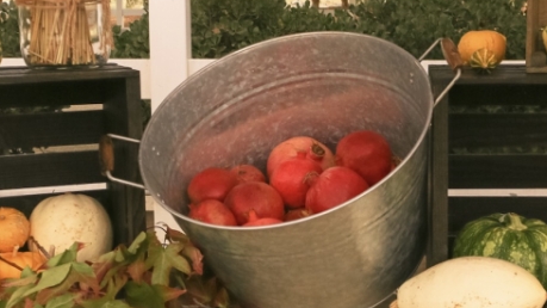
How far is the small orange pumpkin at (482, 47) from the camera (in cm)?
212.3
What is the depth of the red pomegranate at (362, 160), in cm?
192.4
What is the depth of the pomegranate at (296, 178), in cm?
195.8
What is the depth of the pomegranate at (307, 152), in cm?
206.4
